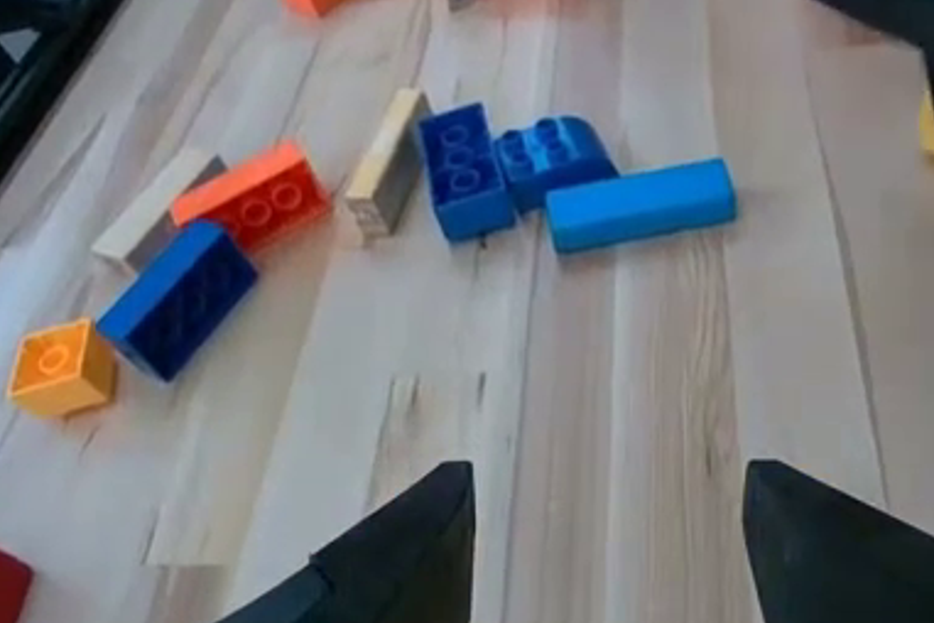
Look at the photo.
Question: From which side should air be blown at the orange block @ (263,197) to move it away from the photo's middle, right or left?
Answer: right

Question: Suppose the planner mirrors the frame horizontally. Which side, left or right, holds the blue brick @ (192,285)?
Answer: right

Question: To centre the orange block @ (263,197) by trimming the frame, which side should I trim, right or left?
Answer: right

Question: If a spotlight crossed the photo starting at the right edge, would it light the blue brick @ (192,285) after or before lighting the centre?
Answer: after

